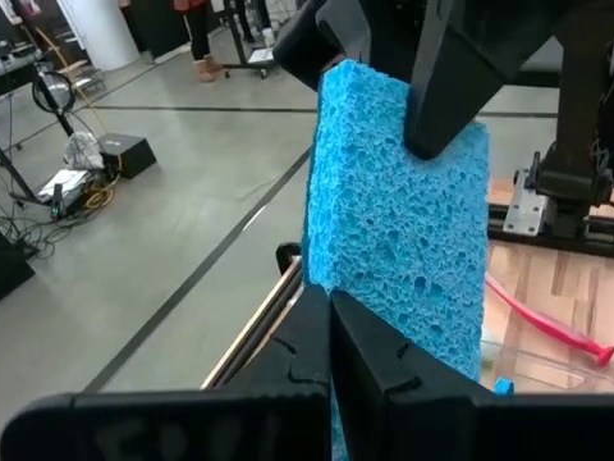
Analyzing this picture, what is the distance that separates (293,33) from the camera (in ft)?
0.682

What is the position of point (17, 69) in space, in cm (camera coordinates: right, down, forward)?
(-178.1, -98.6, 247.6)

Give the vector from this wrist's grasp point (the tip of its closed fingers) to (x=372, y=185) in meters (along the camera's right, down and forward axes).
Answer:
(0.012, -0.033, 0.011)

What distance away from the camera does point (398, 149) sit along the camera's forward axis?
0.410 ft

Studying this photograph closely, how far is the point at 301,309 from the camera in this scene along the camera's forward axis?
0.090 meters

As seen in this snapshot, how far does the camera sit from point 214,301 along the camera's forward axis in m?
1.905

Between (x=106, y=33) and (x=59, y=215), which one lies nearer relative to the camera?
(x=59, y=215)

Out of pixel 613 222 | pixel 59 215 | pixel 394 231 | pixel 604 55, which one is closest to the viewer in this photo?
pixel 394 231

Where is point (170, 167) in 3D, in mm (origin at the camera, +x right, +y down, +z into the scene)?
(-1026, -475, 3087)

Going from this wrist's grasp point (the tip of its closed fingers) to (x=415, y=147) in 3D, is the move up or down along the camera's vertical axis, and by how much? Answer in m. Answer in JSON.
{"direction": "up", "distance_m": 0.045}

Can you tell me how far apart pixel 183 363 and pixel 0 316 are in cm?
124.9

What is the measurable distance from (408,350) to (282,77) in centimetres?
429.9

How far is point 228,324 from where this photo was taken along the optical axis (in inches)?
70.05

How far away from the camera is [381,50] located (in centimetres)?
16.1

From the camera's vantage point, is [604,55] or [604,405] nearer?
[604,405]

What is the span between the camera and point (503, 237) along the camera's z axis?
2.243 ft

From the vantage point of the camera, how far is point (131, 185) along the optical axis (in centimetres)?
300.7

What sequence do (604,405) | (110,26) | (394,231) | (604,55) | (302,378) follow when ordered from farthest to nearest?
(110,26) > (604,55) > (394,231) > (302,378) > (604,405)

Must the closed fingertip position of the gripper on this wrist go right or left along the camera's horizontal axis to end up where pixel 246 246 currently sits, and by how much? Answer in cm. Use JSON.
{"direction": "left", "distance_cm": 32.7}

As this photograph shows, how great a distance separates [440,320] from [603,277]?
1.968ft

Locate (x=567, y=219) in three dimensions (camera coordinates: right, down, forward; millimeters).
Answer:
(388, -16, 625)

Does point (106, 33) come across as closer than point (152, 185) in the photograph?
No

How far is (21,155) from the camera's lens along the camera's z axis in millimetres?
3744

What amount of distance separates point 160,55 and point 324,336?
596.1 cm

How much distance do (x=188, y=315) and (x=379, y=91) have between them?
74.38 inches

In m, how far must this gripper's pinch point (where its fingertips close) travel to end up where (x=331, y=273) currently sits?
0.009

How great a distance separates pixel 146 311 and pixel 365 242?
80.12 inches
